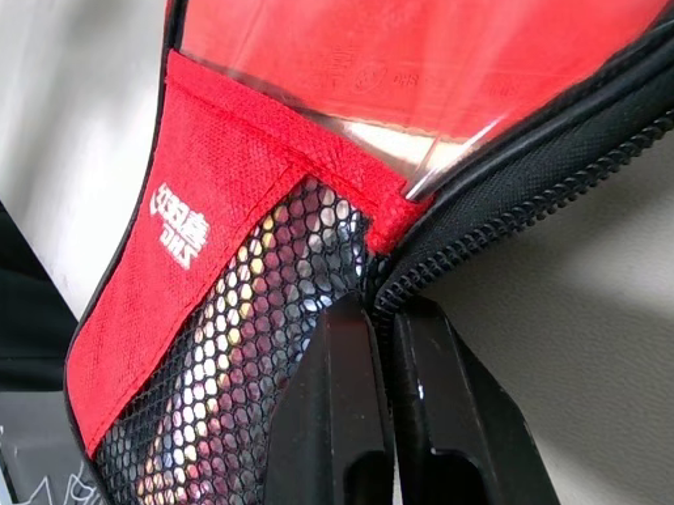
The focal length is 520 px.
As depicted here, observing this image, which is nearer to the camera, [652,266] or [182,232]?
[652,266]

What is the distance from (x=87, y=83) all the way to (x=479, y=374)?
262 mm

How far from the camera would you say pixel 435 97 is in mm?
96

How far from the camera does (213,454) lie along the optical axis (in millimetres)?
111

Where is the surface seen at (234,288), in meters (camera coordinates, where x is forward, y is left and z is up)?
(0.112, 0.022, -0.008)

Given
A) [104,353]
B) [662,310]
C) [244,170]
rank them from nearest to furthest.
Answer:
[662,310] → [244,170] → [104,353]

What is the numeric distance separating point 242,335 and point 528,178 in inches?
2.61

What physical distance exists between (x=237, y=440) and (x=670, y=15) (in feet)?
0.335

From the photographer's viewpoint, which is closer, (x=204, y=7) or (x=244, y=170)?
(x=244, y=170)

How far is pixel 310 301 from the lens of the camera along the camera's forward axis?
0.098 metres

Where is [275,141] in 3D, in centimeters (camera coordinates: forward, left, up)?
(10.8, 1.3, 2.3)

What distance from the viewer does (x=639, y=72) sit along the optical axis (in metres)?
0.063

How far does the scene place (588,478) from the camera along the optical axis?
0.092 m

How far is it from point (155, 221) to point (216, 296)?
0.039m

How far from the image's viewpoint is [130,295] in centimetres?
14.6

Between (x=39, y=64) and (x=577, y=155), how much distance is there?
0.344m

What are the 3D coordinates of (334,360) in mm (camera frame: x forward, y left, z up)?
(70, 0, -15)

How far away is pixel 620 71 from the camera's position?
64mm

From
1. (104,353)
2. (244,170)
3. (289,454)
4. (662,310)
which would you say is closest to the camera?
(289,454)

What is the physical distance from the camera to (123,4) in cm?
24.3

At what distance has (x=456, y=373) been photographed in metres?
0.069

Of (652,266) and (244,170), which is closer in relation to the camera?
(652,266)

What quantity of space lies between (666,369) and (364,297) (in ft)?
0.170
